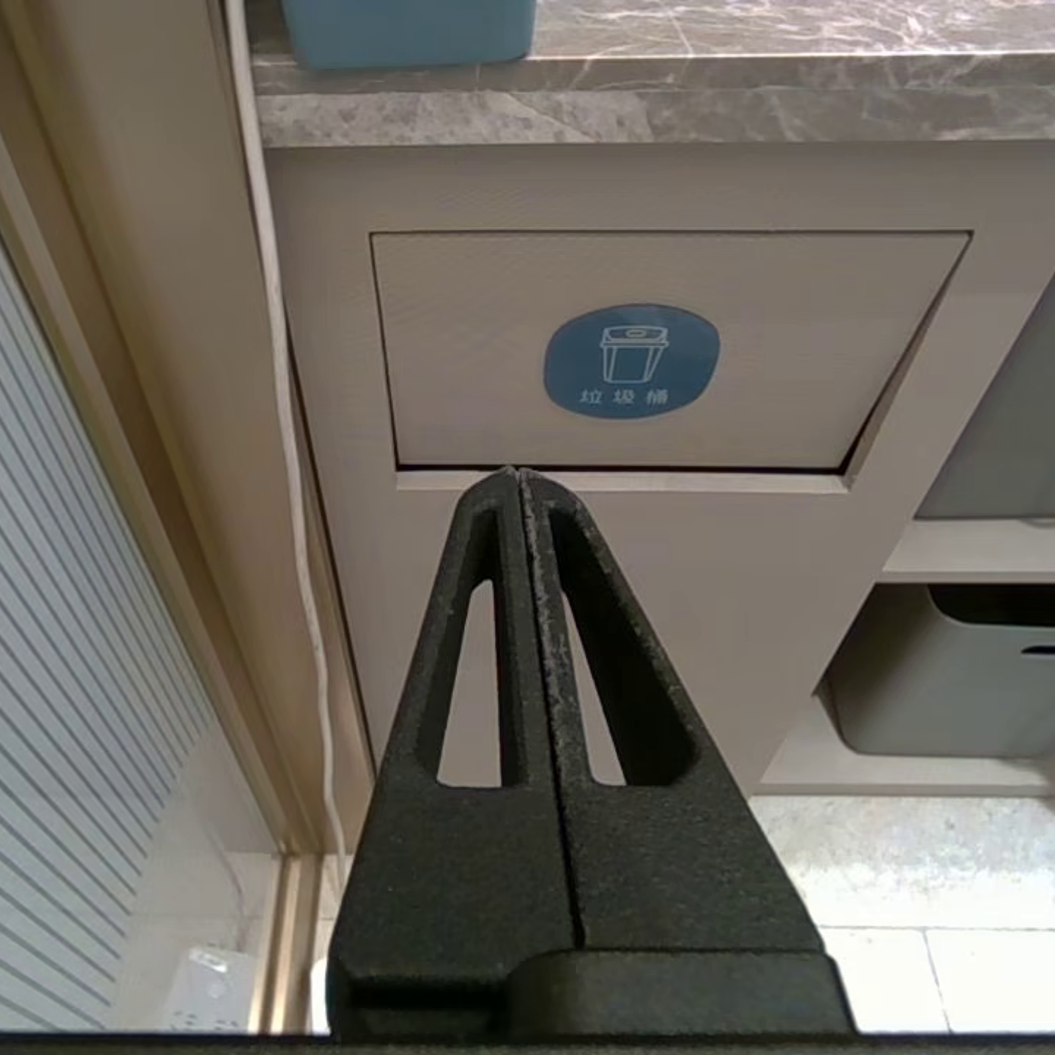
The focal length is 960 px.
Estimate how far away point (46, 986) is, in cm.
44.4
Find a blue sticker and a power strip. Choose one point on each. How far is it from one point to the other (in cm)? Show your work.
Blue sticker: at (633, 353), depth ≈ 55.9 cm
Power strip: at (210, 994), depth ≈ 71.0 cm
Difference in the image plane ≈ 52.6 cm
Depth difference = 71.0 - 55.9 = 15.1 cm
Total distance = sqrt(difference in the image plane^2 + depth difference^2) = sqrt(52.6^2 + 15.1^2) = 54.7 cm
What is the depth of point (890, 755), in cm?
107.6
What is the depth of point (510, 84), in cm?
38.3
